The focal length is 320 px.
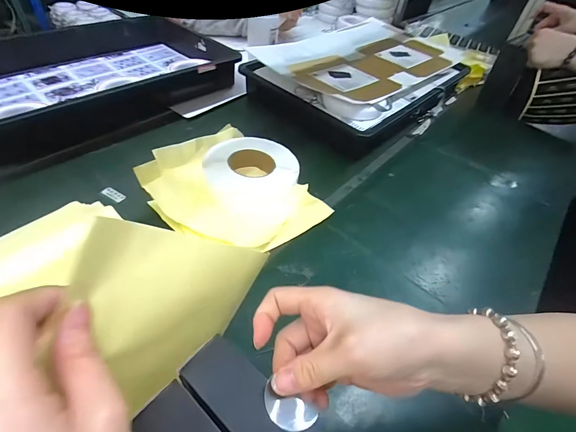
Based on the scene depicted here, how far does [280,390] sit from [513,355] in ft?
0.484

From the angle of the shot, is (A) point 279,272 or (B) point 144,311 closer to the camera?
(B) point 144,311

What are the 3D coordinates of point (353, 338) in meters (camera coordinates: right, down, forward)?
(0.038, 0.071, 0.183)

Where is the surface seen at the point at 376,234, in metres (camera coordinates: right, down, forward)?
(0.141, 0.030, 0.506)

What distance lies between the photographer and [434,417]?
33.5 cm

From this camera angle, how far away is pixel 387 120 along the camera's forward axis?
64.6 cm

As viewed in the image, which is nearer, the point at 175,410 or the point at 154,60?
the point at 175,410

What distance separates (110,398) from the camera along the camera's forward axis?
0.439 feet

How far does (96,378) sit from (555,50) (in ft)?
3.072

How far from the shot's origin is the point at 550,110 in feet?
2.680

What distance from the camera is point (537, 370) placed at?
20.8 centimetres

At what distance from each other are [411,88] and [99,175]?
68.6 cm

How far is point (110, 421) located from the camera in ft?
0.421

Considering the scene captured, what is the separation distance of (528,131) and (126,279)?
1007mm

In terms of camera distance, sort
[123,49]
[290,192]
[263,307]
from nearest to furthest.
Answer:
[263,307] < [290,192] < [123,49]

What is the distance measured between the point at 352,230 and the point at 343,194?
0.084 m

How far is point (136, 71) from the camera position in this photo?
2.616ft

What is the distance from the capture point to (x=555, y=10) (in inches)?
31.18

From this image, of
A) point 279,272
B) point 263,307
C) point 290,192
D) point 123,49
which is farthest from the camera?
point 123,49

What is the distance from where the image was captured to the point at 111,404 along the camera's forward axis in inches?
5.22

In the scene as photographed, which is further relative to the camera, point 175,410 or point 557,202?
point 557,202

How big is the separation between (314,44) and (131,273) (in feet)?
2.624

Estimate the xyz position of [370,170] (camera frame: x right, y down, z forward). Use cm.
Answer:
(16.3, -9.0, 62.4)
